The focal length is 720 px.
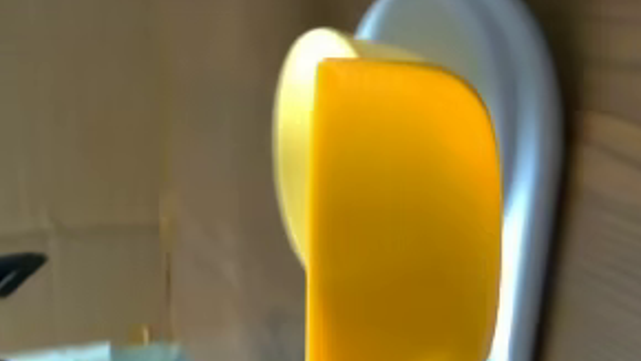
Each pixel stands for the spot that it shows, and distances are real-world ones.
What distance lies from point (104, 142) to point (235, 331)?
1.364 feet

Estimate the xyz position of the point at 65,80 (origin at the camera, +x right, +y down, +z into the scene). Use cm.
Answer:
(-36.9, -14.3, 103.2)

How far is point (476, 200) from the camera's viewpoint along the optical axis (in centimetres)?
11.7

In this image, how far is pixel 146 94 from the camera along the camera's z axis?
3.545ft

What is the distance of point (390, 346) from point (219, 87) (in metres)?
0.709

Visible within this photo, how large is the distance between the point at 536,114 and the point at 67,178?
35.32 inches

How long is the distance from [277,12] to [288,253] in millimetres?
207

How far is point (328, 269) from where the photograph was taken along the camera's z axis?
0.110 metres

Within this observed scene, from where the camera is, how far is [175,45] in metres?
0.991

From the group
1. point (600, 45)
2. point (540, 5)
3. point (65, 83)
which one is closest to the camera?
point (600, 45)

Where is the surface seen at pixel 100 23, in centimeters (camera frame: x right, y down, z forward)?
(-31.8, -22.5, 103.7)

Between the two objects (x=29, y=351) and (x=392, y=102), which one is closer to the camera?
(x=392, y=102)

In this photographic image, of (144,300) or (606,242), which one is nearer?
(606,242)

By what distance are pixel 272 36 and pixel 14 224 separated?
2.012 ft

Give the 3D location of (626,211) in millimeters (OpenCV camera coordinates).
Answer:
(116, 12, 276)

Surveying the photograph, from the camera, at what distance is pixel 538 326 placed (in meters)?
0.326

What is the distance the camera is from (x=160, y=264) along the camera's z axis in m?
1.145

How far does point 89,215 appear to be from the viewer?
3.559ft

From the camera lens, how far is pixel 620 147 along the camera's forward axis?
0.279 metres

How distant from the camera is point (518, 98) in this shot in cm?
29.4

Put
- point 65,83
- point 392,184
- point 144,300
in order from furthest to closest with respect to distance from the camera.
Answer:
point 144,300 > point 65,83 > point 392,184

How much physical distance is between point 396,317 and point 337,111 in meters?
0.034

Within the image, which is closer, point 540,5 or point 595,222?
point 595,222
